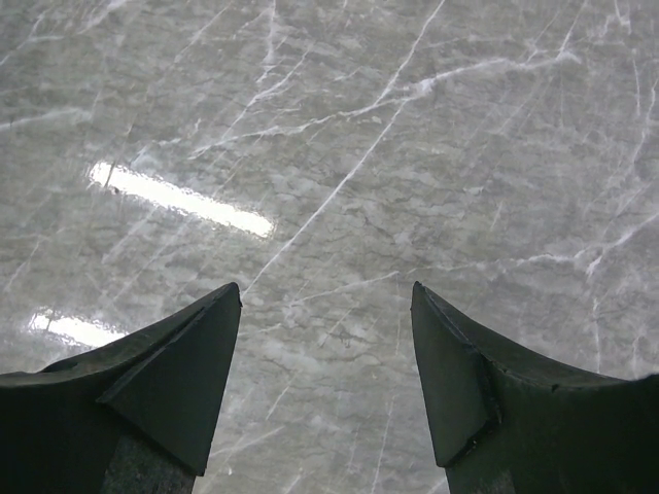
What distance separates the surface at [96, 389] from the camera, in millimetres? 64 millimetres
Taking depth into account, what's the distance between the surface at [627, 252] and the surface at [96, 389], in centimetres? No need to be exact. 41 centimetres
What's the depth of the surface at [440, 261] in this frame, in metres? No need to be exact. 0.34 metres
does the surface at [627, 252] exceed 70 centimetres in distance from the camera no
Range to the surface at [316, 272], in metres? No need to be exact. 0.34 metres
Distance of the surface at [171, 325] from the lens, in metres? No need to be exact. 0.10 metres
